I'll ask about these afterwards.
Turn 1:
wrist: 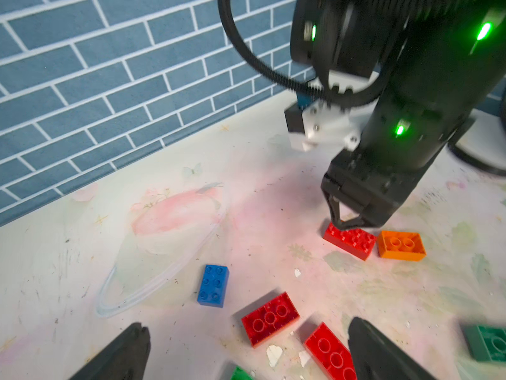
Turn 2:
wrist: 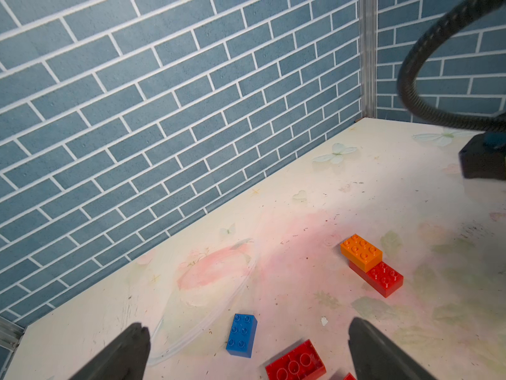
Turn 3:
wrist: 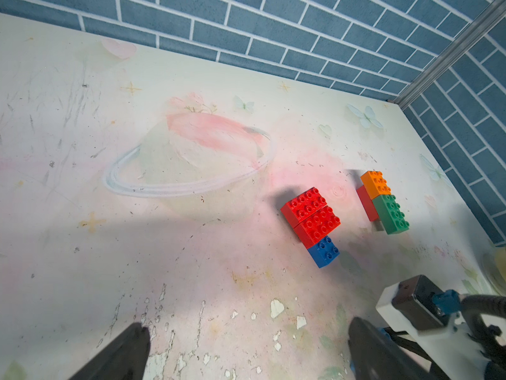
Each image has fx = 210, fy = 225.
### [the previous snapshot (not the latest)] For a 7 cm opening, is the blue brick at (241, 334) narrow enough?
yes

